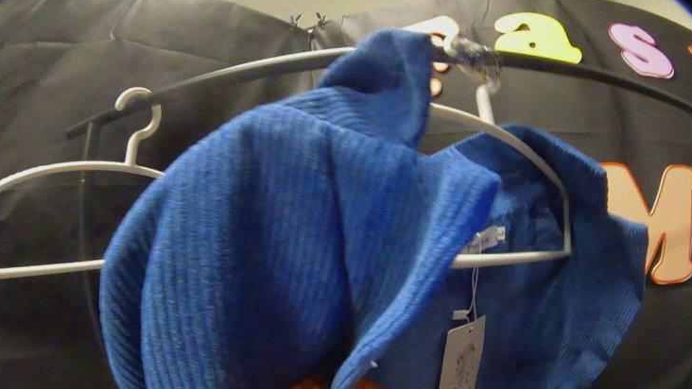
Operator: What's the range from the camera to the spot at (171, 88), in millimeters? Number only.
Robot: 219
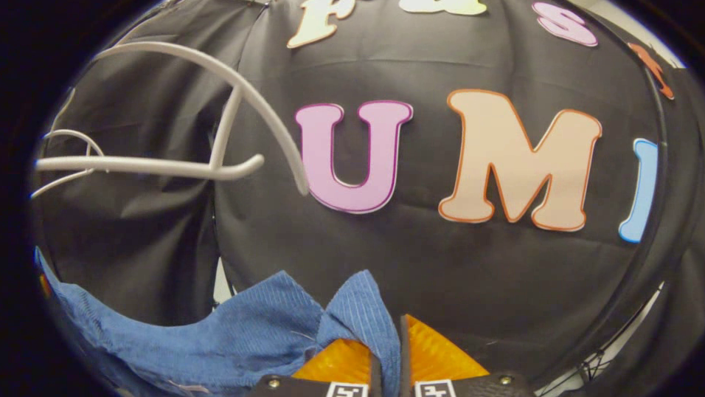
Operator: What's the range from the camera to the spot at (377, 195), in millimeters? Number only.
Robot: 495
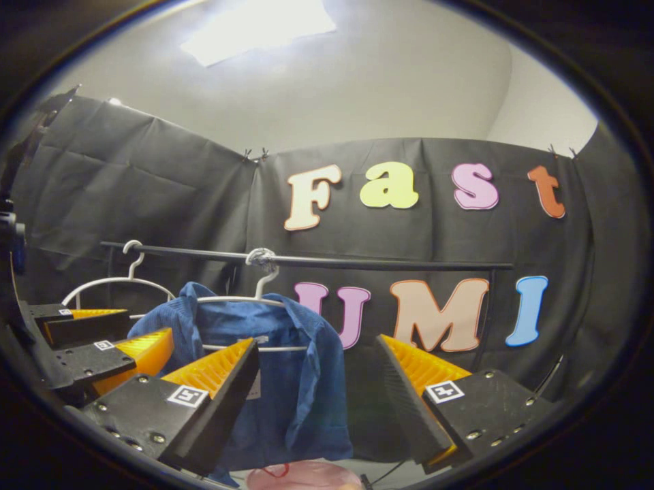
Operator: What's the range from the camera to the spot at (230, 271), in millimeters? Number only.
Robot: 902
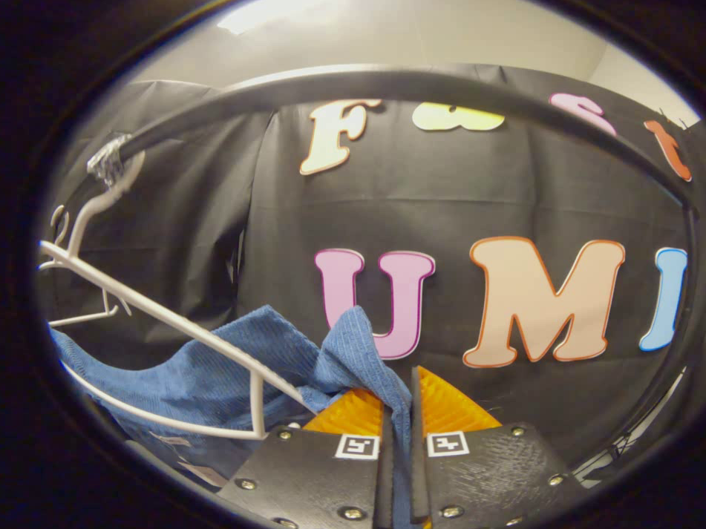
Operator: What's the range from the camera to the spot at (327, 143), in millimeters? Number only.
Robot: 627
